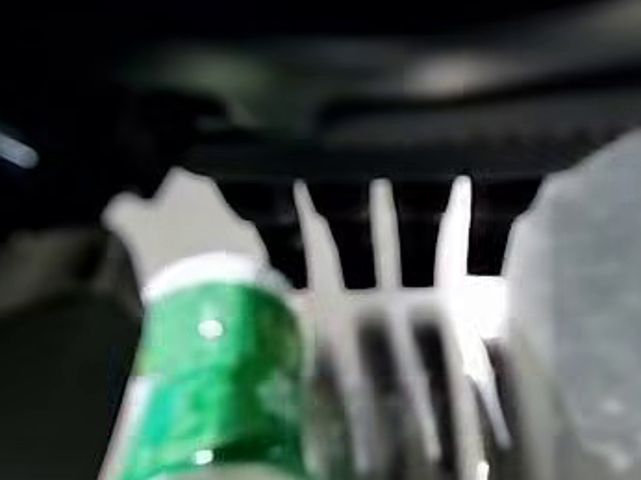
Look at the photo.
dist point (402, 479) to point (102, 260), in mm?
Approximately 96 millimeters

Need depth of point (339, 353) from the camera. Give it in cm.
Approximately 17.2 centimeters

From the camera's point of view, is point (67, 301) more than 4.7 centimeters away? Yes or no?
Yes

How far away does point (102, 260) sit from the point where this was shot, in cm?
Approximately 7.5 centimeters

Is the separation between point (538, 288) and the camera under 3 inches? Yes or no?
No

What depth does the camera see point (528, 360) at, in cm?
Approximately 15.9 centimeters

